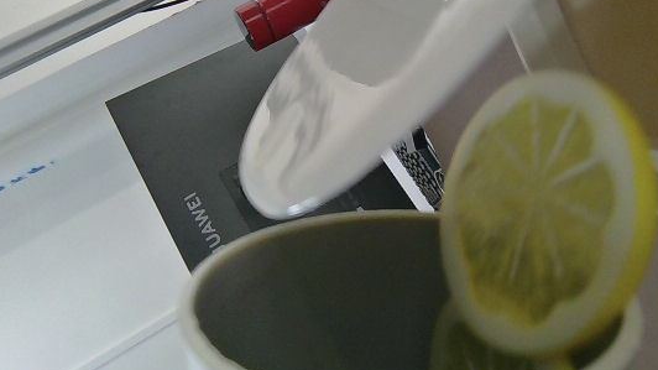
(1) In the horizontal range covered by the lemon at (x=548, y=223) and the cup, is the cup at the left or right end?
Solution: Left
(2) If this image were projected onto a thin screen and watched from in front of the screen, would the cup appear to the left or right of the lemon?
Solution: Left
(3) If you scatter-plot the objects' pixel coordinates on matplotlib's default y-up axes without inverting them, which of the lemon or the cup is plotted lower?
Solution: The lemon
